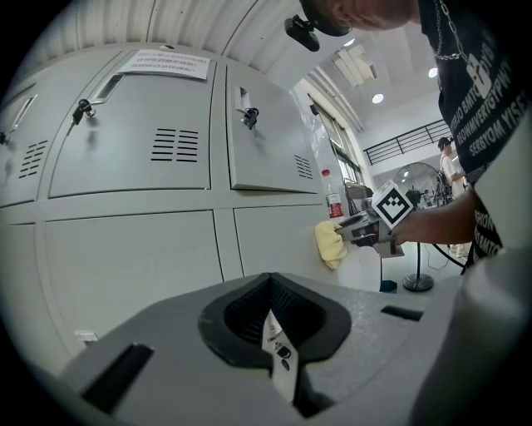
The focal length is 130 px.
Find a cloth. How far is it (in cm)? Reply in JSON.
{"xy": [330, 244], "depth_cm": 27.6}
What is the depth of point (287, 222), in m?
0.250
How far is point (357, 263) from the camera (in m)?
0.323
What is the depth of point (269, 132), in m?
0.261
